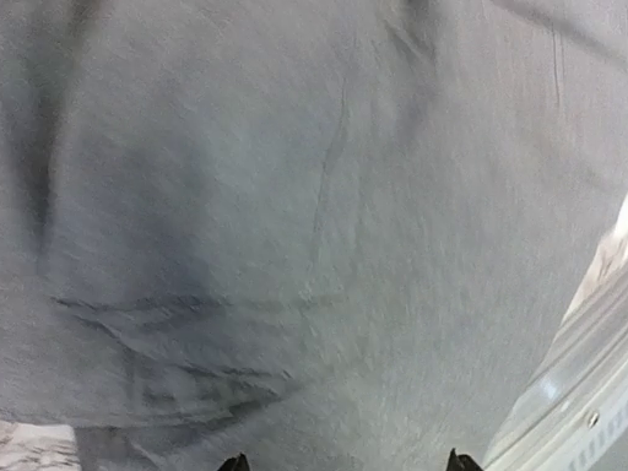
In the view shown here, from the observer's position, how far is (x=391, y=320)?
16.3 centimetres

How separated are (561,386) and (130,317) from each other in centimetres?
22.0

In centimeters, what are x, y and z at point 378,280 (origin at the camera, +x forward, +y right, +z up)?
(16.1, 2.5, -1.8)

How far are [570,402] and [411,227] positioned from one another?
15.4cm

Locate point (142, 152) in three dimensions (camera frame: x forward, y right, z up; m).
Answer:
(0.137, -0.061, 0.030)

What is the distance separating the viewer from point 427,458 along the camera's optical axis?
0.172 m

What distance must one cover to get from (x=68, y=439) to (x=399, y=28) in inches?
8.54

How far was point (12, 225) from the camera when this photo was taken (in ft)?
0.412

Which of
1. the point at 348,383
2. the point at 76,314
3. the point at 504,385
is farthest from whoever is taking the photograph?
the point at 504,385

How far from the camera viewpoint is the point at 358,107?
0.157 meters

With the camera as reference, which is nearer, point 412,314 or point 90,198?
point 90,198

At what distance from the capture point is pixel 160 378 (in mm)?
141

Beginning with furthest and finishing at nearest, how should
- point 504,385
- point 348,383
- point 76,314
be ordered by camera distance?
point 504,385 → point 348,383 → point 76,314

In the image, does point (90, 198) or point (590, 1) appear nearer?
point (90, 198)

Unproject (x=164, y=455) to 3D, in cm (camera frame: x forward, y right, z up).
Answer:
(14.2, -6.1, -8.6)

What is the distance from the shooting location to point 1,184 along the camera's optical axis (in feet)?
0.406

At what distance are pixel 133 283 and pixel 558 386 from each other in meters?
0.219

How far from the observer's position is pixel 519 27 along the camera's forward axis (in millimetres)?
176

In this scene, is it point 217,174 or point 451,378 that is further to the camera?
point 451,378

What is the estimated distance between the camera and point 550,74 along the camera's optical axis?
18.2 cm

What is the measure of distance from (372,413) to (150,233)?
115 millimetres

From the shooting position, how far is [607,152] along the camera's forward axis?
0.640 feet

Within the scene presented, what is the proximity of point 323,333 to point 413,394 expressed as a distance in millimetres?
52
